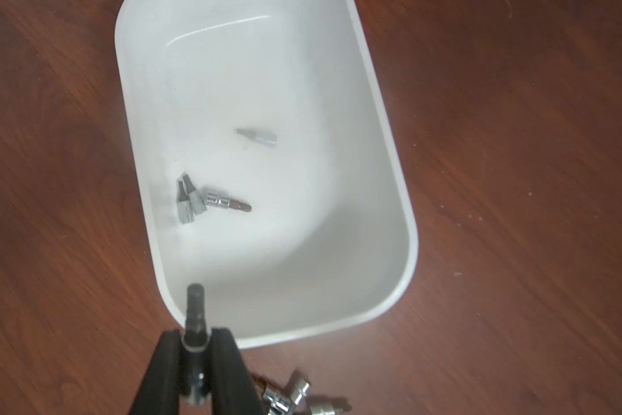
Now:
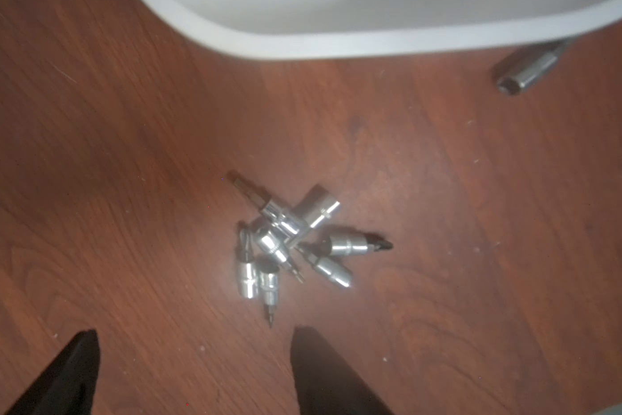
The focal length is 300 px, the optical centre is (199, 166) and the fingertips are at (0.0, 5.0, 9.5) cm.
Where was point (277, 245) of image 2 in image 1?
out of view
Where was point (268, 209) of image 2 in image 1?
[267, 395]
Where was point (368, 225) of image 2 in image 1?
[333, 393]
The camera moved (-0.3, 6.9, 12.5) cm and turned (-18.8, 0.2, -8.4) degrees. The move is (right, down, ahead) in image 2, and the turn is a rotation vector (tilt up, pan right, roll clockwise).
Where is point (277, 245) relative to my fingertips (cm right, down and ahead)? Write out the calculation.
Match in image 1: out of view, so can't triangulate
Estimated depth ≈ 15.6 cm
Right of the camera ≈ 4.1 cm
Down from the camera ≈ 3.9 cm
From the fingertips = (right, down, depth) - fingertips = (4.1, 3.9, 15.6) - (0.0, 5.0, 9.5) = (4.1, -1.1, 6.1) cm
If I closed now, would that point be between the fingertips? no
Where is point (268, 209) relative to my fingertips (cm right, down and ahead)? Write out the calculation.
Match in image 1: (267, 395)
Lens distortion: small, but non-square pixels can throw off triangulation
Estimated depth ≈ 15.7 cm
Right of the camera = (x - centre x) * depth / focal length = (268 - 199) * 15.7 / 300 = 3.6 cm
Down from the camera = (y - centre y) * depth / focal length = (209 - 166) * 15.7 / 300 = 2.3 cm
From the fingertips = (right, down, depth) - fingertips = (3.6, 2.3, 15.7) - (0.0, 5.0, 9.5) = (3.6, -2.7, 6.2) cm
If I closed now, would that point be between the fingertips? no
